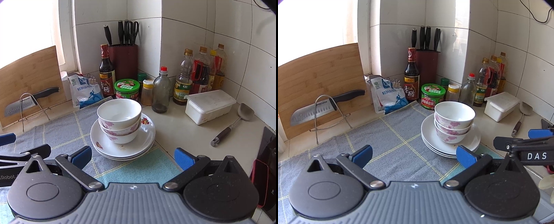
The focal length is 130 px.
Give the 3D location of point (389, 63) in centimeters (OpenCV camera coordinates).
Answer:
(-10.9, -23.3, 54.4)

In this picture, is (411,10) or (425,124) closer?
(425,124)

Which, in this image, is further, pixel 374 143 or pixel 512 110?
pixel 512 110

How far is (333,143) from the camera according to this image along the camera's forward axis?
353 millimetres

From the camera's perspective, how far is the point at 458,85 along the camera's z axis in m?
0.551

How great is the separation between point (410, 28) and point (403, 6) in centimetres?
12.0

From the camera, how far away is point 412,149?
14.16 inches

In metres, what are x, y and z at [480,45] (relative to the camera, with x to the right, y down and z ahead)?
(0.323, -0.338, 0.507)

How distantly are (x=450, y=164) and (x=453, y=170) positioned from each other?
19mm

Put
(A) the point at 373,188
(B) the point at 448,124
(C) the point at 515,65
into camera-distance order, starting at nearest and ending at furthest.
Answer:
(A) the point at 373,188
(B) the point at 448,124
(C) the point at 515,65

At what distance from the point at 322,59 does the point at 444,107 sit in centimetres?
43.5

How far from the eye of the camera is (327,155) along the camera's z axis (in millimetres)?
310

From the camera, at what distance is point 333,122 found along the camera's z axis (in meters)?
0.440

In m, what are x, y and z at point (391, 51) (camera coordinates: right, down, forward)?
(-0.102, -0.282, 0.521)

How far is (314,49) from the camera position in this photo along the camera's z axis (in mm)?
407

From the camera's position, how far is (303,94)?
0.302m

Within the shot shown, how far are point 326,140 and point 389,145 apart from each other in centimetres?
22.4

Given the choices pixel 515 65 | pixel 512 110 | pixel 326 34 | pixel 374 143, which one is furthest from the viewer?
pixel 515 65

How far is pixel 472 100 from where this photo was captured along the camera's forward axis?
19.25 inches

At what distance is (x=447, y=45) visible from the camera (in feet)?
1.681

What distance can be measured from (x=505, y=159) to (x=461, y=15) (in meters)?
0.565

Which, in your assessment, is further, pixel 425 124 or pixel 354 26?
pixel 354 26

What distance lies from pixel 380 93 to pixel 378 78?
6.2 cm
